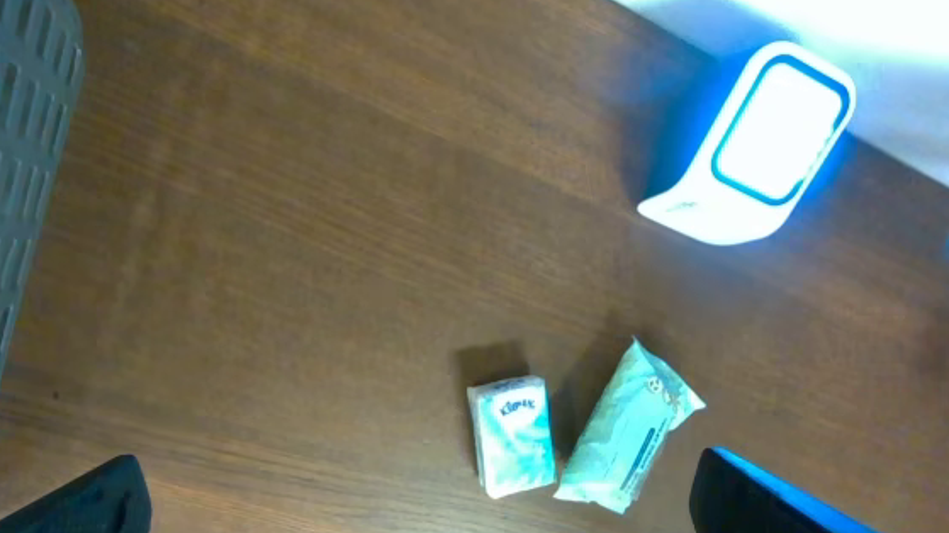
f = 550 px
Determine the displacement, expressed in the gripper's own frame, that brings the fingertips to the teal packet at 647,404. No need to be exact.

Right by 6 in, down by 7 in, forward by 10 in.

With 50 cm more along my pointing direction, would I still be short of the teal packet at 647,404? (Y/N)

N.

